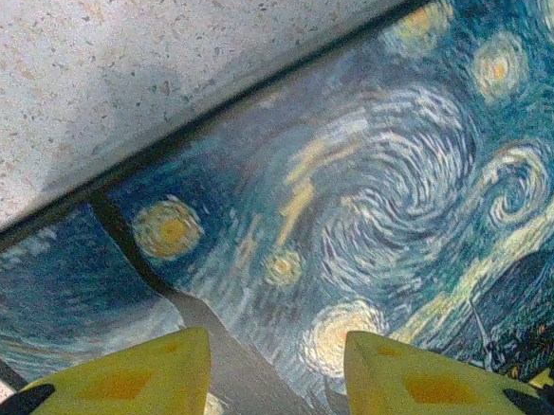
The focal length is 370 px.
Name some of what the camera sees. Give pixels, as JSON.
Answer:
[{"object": "dark-blue swirl-painted rectangular tin box", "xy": [396, 176]}]

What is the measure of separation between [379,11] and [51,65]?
156 millimetres

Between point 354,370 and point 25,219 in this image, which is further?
point 25,219

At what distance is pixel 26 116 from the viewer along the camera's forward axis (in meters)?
0.15

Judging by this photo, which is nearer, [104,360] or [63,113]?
[104,360]

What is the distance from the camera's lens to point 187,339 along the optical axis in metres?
0.08

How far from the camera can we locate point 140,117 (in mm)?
167

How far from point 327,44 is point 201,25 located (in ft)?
0.20

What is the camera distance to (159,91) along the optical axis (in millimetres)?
166

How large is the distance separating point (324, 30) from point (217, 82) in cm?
5.9

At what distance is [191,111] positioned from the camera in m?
0.17

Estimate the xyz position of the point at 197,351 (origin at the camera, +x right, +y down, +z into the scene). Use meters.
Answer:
(-0.017, 0.032, 0.080)

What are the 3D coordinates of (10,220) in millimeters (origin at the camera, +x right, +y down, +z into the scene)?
(-118, 6, 161)

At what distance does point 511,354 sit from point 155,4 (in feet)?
0.72

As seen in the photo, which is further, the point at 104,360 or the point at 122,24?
the point at 122,24

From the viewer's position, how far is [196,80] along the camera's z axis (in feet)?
0.56

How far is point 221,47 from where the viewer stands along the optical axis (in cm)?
17.0

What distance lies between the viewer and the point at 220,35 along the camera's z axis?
168 millimetres
